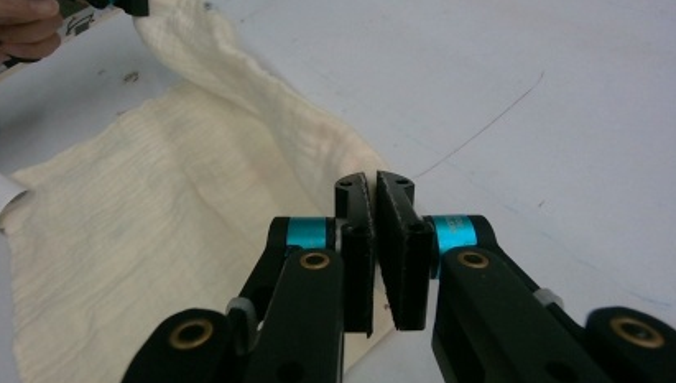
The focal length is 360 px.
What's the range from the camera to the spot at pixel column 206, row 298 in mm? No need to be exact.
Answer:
194 mm
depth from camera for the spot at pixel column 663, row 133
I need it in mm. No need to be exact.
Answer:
187 mm
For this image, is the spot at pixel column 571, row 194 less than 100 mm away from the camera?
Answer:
no
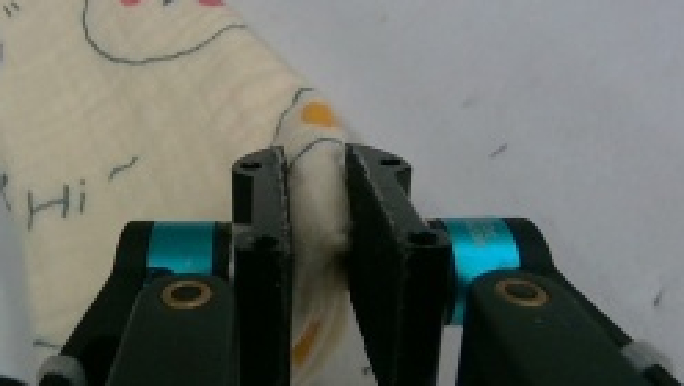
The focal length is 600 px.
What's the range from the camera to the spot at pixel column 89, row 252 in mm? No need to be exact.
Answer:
109 mm
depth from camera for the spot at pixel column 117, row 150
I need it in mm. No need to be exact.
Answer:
119 mm
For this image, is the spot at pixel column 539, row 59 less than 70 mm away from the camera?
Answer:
no
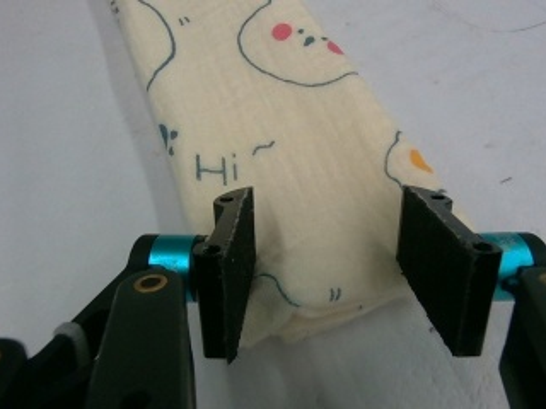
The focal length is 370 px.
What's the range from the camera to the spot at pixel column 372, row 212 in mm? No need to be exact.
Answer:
99 mm
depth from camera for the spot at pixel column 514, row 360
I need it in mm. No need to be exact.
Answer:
63 mm
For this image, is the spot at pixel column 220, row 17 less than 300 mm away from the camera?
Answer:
yes
